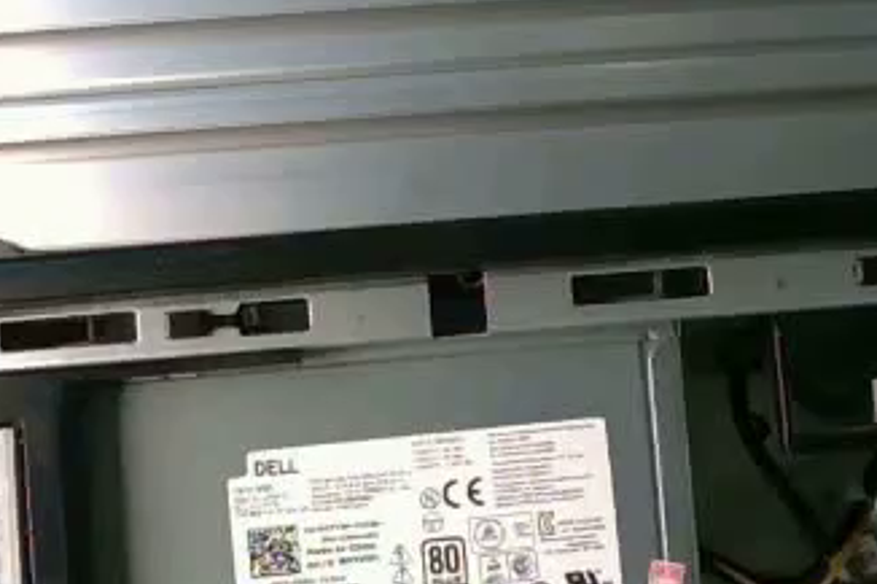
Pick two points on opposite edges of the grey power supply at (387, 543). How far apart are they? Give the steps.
Real span ≈ 12.0 cm
Edge pixels: (93, 569), (690, 518)
Apparent span = √((690 − 93)² + (569 − 518)²) = 599 px
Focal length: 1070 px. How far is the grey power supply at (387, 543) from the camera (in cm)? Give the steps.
Distance = focal length × real span ÷ apparent span = 1070 × 12.0 ÷ 599 = 21.4 cm
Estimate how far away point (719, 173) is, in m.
0.380
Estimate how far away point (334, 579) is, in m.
0.214
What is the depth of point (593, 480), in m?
0.215
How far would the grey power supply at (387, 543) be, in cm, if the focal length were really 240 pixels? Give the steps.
Distance = focal length × real span ÷ apparent span = 240 × 12.0 ÷ 599 = 4.8 cm
